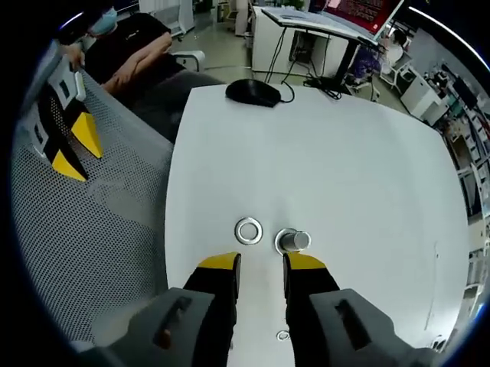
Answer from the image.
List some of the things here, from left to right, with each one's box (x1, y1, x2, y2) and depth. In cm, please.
1. black computer mouse: [226, 79, 281, 108]; 28.2 cm
2. silver metal washer: [235, 217, 263, 245]; 20.7 cm
3. silver metal washer: [274, 228, 297, 255]; 19.7 cm
4. silver metal cylinder: [279, 231, 311, 252]; 13.6 cm

